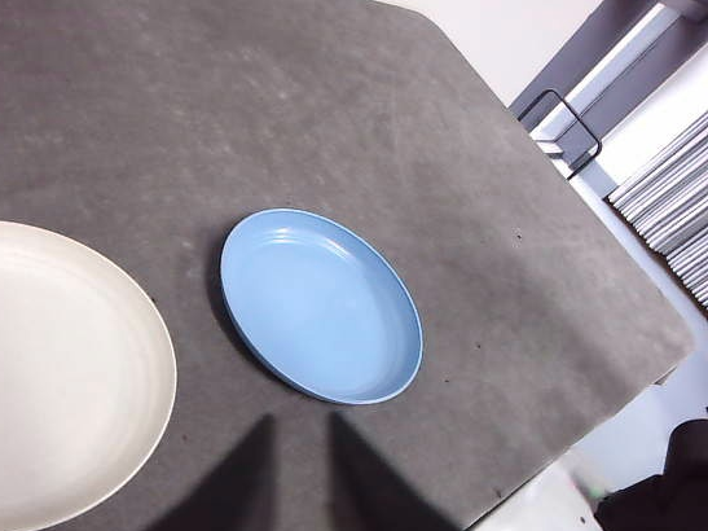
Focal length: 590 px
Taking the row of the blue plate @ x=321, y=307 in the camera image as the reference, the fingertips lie below it.
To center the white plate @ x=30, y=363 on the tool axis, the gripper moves 17 centimetres to the left and 10 centimetres down.
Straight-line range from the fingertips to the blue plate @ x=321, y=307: 40 centimetres.
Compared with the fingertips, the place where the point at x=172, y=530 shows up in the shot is lower.
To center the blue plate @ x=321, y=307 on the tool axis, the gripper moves 1 centimetre to the right and 13 centimetres down.
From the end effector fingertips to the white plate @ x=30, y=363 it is 30 centimetres.
